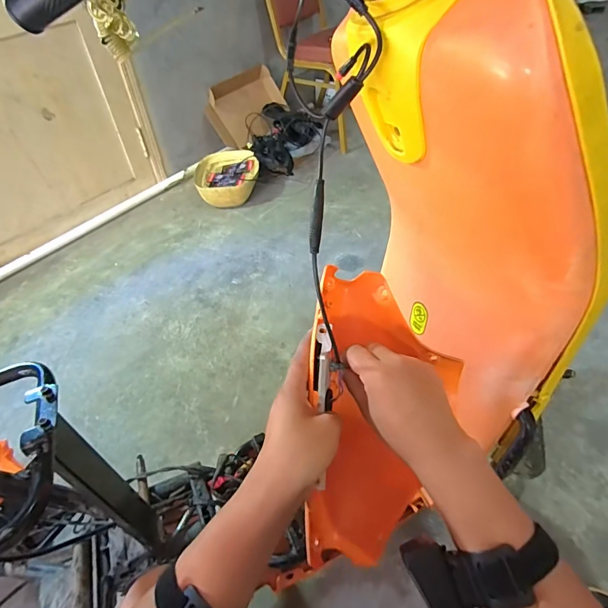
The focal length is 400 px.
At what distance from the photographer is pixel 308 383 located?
395mm

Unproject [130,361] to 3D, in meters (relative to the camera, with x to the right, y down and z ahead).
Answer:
(-0.509, 0.165, 1.143)

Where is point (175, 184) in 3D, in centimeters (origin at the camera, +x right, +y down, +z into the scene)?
(-59.4, -55.3, 177.0)

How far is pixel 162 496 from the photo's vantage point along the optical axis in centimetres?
68.2

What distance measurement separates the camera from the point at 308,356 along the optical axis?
40.8cm

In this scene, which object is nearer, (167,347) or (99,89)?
(167,347)

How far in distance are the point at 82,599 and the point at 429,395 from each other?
56.9cm

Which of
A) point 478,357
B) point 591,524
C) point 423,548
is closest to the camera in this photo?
point 423,548

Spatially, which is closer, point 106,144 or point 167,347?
point 167,347

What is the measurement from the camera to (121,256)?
145.1 centimetres

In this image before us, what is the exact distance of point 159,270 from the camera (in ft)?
4.597

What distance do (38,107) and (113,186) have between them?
0.386 metres

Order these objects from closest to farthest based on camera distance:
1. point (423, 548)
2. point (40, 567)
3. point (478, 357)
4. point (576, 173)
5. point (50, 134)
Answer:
point (576, 173)
point (423, 548)
point (478, 357)
point (40, 567)
point (50, 134)

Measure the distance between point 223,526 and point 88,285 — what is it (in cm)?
127.2

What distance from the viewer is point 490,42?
0.265m

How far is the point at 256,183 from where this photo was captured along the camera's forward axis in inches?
66.03

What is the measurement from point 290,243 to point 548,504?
3.430 feet

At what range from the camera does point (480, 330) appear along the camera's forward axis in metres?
0.512

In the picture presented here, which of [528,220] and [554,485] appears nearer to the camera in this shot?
[528,220]

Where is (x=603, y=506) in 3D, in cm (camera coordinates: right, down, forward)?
(59.3, 40.1, 85.7)

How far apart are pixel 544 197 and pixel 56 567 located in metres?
0.793

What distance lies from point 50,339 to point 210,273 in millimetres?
540

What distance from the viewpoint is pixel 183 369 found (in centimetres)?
110.7
